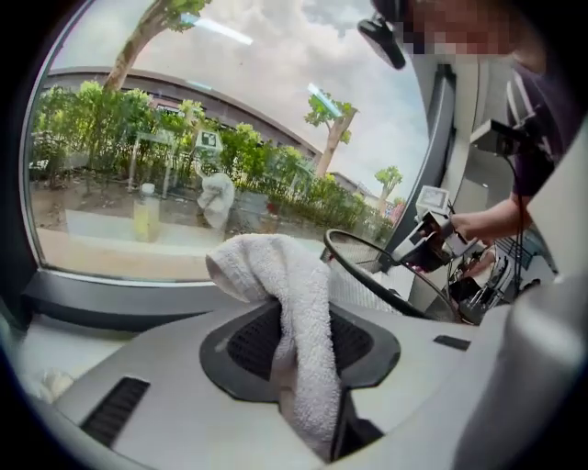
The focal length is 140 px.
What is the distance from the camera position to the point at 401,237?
2.914 ft

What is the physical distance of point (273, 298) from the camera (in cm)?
9.5

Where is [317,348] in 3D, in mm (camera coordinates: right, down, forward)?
(13, 69, 69)

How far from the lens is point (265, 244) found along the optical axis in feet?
0.322

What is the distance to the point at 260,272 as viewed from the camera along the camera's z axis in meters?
0.095

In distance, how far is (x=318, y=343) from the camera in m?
0.071

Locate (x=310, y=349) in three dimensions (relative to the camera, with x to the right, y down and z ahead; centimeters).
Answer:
(0.9, 6.9, 6.9)

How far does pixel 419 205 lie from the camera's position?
23.8 centimetres

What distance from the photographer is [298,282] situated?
3.43 inches

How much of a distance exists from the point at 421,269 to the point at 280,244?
0.330 metres

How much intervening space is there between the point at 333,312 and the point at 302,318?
19 millimetres

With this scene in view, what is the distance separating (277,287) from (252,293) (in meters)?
0.022

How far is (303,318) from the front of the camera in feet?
0.256

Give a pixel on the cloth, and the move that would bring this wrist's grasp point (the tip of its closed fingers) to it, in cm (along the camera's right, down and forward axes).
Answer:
[287,285], offset (-1.4, -1.9, -2.0)

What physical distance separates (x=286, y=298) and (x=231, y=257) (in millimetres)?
48
